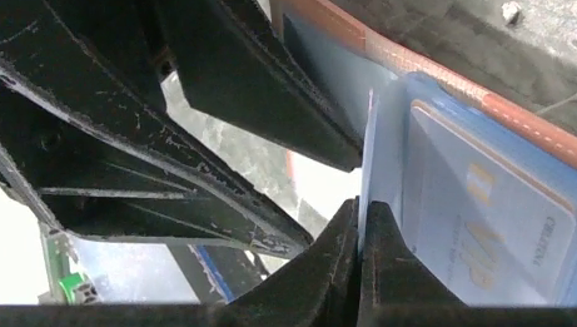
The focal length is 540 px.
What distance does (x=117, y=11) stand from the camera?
0.180 meters

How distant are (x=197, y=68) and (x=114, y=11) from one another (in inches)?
1.23

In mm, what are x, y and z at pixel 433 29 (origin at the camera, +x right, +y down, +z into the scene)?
(45, -42, 164)

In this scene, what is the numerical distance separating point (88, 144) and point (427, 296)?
0.423 feet

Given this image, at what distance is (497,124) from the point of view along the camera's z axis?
0.422 ft

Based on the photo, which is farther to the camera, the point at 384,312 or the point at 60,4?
the point at 60,4

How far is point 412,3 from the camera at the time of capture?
167mm

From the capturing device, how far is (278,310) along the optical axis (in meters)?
0.077

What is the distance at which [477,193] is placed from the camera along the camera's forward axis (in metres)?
0.133

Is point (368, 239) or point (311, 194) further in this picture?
point (311, 194)

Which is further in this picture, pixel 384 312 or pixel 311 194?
pixel 311 194

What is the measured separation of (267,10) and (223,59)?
2.43 inches

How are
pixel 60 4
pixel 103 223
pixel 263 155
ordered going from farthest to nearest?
pixel 263 155 > pixel 103 223 > pixel 60 4

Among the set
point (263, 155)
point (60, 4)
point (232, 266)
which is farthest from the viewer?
point (232, 266)

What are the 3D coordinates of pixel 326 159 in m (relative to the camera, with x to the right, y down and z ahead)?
(0.014, -0.001, 0.196)

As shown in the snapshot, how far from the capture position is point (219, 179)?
160 millimetres

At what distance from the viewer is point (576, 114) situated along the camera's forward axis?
0.436 feet

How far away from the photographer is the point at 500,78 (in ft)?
0.489

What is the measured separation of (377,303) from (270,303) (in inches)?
0.60

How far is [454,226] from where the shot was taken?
14.4 cm

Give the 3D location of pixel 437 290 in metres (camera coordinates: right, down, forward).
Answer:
(0.023, 0.019, 0.081)

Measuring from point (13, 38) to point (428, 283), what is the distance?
4.25 inches

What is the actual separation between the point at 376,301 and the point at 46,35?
10.5 centimetres
